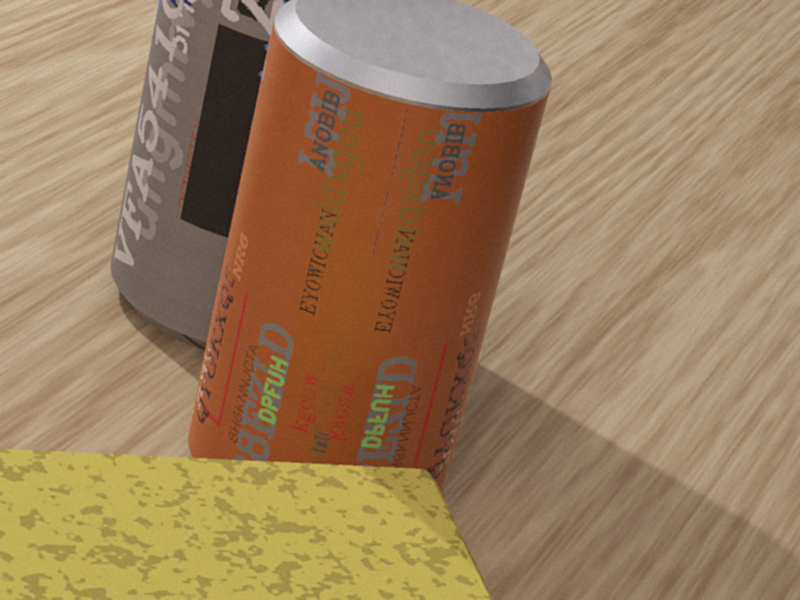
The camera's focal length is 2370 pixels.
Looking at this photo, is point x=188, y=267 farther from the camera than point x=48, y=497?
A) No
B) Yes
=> B
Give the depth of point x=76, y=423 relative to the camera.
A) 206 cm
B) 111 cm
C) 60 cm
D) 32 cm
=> C
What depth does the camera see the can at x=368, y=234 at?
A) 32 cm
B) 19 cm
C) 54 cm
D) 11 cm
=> C
